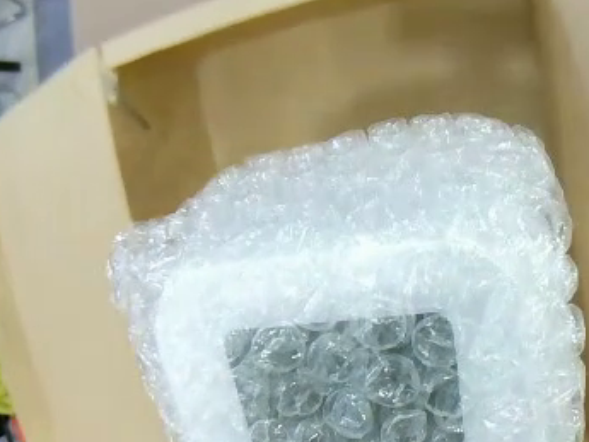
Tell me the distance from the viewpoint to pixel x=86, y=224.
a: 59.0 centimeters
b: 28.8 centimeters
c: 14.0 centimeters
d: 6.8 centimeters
b

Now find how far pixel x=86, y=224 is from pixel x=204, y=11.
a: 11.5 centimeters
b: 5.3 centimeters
a

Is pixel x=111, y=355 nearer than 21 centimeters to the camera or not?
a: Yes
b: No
b

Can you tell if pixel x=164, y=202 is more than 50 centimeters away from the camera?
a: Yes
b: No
b

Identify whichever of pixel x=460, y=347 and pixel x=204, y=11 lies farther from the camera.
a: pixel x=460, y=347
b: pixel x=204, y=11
b

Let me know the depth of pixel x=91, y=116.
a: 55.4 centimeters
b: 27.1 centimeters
b

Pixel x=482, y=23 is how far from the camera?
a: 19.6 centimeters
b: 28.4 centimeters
b

